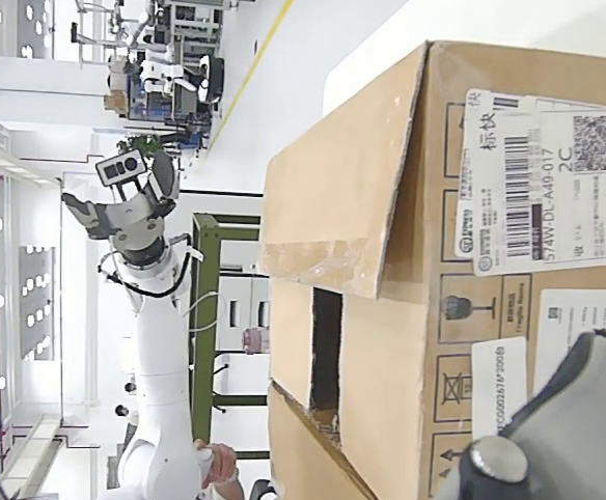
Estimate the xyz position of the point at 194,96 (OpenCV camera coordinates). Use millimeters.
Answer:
(-1308, -1783, 5917)

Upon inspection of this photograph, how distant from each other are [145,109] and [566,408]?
6454 millimetres

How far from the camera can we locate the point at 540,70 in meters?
0.240

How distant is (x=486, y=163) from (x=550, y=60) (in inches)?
2.17

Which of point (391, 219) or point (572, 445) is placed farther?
point (391, 219)

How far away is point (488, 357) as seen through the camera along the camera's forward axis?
0.804ft

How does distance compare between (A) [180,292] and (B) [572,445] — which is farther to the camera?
(A) [180,292]

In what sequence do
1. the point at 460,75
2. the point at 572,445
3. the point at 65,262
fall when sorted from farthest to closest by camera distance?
the point at 65,262
the point at 460,75
the point at 572,445

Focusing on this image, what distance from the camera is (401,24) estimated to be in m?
0.611

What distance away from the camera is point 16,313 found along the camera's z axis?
6.973 meters

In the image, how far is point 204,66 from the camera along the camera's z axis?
18.727ft

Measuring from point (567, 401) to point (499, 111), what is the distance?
0.590 ft

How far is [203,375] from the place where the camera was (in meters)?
1.192

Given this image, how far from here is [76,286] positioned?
22.379ft

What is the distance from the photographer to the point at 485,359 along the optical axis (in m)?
0.245

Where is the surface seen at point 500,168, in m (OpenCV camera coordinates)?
(0.088, -0.036, 0.239)

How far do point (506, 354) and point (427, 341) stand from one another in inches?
1.78

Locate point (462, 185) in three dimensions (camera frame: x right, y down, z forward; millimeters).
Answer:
(70, -28, 235)

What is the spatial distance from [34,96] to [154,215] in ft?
20.958

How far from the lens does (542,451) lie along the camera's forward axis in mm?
80

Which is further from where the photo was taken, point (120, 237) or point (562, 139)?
point (120, 237)

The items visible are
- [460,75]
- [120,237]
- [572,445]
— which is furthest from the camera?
[120,237]

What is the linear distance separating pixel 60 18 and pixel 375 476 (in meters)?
7.884
